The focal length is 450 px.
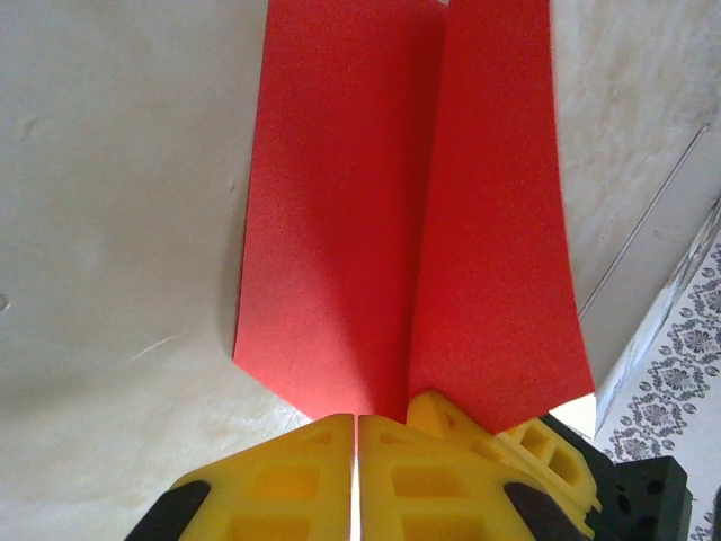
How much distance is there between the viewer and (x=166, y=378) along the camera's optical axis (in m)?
0.104

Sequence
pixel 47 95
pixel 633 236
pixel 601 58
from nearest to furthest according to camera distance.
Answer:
pixel 47 95 → pixel 601 58 → pixel 633 236

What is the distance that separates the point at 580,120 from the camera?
207mm

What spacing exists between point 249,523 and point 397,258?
9.7 cm

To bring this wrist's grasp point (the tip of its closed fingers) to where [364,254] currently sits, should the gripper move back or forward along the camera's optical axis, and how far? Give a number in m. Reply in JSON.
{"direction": "forward", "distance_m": 0.039}

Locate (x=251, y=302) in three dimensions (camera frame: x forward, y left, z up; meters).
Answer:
(0.112, 0.026, -0.007)

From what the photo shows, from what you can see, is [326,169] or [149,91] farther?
[326,169]

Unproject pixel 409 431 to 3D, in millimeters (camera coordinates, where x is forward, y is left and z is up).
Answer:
(82, -10, -29)

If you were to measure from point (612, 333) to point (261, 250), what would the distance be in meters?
0.328

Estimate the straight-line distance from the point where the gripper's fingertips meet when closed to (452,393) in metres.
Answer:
0.071

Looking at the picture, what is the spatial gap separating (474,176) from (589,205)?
0.603ft

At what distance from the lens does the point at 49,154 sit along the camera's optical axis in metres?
0.070

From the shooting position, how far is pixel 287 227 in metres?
0.110

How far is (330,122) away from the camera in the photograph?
0.349 feet

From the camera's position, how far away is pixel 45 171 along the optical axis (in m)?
0.071

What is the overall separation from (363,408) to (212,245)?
0.305 feet

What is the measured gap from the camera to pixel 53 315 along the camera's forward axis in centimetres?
8.0

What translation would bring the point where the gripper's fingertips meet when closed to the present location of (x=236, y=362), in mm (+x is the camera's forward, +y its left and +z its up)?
(23, 32, 11)

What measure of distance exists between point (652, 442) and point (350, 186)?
2.325ft

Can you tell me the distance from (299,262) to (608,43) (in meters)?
0.179

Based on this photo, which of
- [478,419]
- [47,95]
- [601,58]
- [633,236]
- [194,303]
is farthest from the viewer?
[633,236]

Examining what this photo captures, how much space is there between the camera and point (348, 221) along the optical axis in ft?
0.405

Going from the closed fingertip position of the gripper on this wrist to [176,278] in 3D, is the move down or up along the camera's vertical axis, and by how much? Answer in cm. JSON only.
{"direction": "up", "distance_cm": 3.3}

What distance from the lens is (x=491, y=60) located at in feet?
0.346

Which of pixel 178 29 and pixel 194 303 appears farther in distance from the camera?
pixel 194 303

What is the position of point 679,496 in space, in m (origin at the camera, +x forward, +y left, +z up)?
(0.154, -0.115, -0.078)

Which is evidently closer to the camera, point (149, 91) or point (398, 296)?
point (149, 91)
